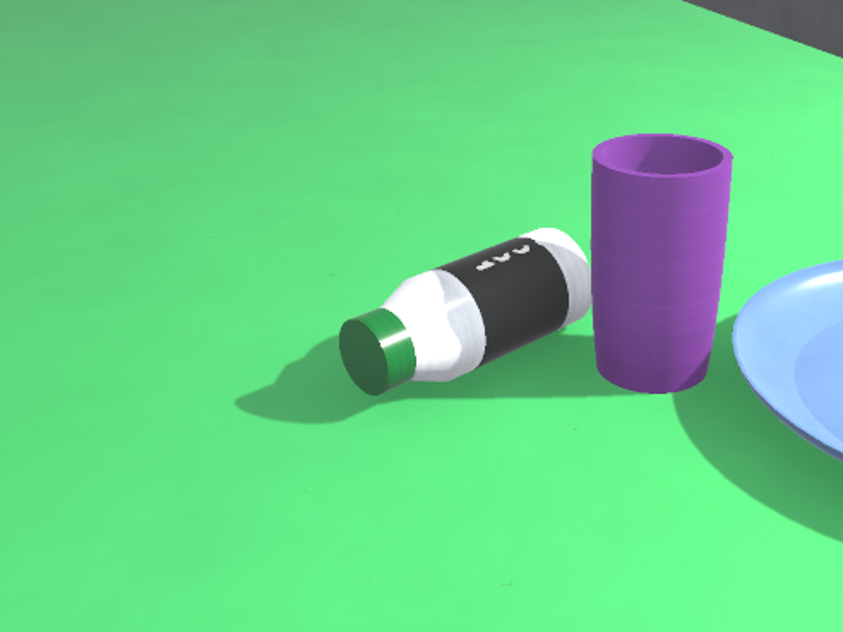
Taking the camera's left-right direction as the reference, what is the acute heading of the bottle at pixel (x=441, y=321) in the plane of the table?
About 40°
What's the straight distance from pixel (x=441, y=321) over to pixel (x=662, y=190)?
About 3.7 in
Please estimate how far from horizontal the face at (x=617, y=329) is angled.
About 86°
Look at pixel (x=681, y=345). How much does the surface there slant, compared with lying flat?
About 86°
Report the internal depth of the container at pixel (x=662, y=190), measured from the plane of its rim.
About 3.4 in
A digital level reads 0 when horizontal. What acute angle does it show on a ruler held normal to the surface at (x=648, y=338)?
About 4°
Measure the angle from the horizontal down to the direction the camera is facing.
About 27°
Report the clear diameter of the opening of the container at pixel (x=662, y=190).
About 1.8 in
